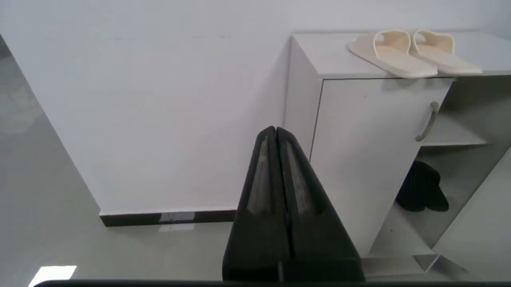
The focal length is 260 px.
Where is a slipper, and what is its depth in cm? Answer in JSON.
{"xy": [382, 47], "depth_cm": 43.1}
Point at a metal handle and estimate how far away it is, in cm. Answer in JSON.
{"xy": [419, 136], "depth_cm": 46.6}
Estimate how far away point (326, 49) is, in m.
0.472
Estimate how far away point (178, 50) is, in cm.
55.8
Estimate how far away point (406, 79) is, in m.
0.399
